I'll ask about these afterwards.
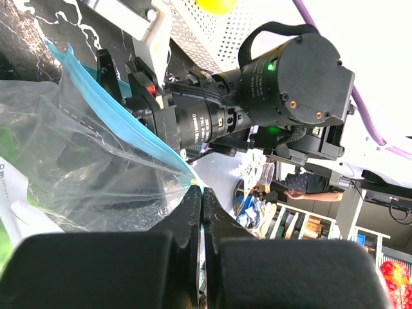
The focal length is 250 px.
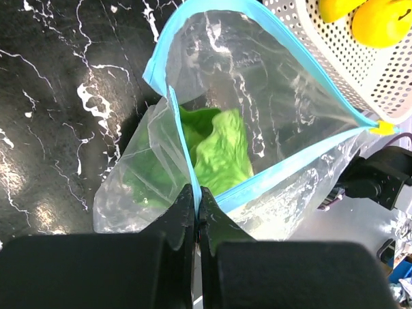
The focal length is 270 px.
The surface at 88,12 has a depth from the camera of 0.26 m.
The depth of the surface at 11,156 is 0.26 m.
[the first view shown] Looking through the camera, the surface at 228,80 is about 0.21 m away.
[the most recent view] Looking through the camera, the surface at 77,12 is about 0.26 m away.
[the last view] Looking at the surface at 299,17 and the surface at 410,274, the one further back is the surface at 410,274.
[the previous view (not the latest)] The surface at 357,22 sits 0.52 m from the camera.
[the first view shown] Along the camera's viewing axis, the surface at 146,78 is 0.17 m out.
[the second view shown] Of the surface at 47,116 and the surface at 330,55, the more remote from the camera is the surface at 330,55.
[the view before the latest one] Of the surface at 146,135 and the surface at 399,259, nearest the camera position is the surface at 146,135.
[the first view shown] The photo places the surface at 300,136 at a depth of 0.23 m.
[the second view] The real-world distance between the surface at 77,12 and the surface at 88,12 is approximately 0.01 m.
